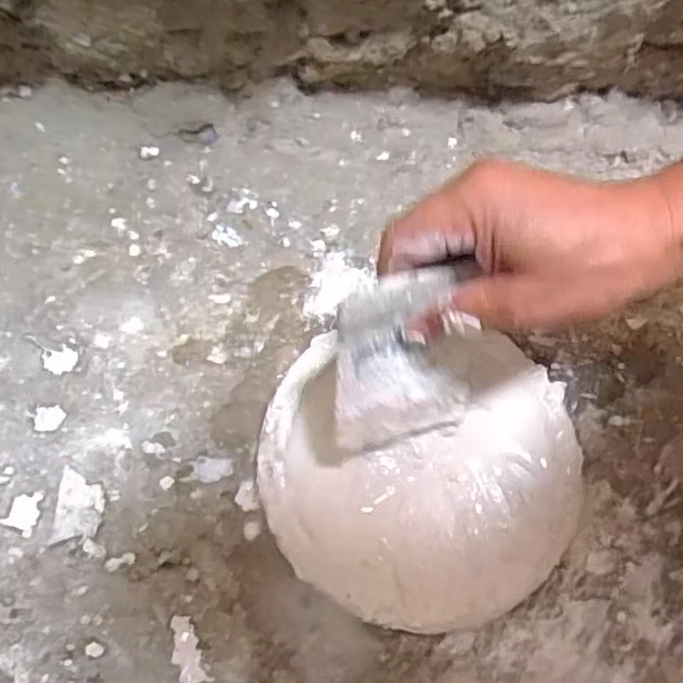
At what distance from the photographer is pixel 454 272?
0.999 ft

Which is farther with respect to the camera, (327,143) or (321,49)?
(327,143)

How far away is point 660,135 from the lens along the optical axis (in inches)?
19.08

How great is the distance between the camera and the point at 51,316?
422 millimetres

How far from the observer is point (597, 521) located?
385 millimetres

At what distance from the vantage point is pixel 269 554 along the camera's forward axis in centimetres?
37.8

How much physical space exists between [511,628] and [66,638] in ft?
0.764

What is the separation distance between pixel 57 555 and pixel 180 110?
0.295 m

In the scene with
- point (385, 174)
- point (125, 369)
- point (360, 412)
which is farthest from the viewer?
point (385, 174)

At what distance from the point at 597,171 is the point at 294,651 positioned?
37.5 centimetres

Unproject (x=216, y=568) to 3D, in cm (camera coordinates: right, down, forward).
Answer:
(-6.8, 12.4, 36.9)

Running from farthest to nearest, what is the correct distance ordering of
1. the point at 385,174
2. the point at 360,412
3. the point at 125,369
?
1. the point at 385,174
2. the point at 125,369
3. the point at 360,412

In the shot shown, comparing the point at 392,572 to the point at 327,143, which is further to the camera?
the point at 327,143

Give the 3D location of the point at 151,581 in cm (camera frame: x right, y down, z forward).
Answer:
(-10.2, 12.9, 36.3)

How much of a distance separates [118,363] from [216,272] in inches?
3.28

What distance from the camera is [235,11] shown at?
0.406 m

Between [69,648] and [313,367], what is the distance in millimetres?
195

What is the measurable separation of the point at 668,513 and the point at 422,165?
27.2cm

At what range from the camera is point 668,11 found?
39.7cm

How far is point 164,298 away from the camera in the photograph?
0.430m

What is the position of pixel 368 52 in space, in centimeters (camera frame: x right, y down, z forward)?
(1.7, -18.5, 43.3)

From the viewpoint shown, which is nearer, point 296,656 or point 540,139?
point 296,656

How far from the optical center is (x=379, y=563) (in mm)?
362
